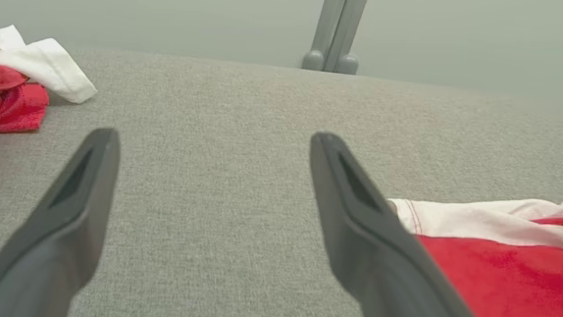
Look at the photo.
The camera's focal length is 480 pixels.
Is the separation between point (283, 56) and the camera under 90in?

Yep

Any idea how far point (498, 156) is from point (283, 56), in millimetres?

543mm

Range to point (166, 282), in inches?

10.8in

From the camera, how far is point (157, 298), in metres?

0.265m

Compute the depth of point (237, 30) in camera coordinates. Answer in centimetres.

88.8cm

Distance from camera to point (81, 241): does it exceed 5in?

Nope

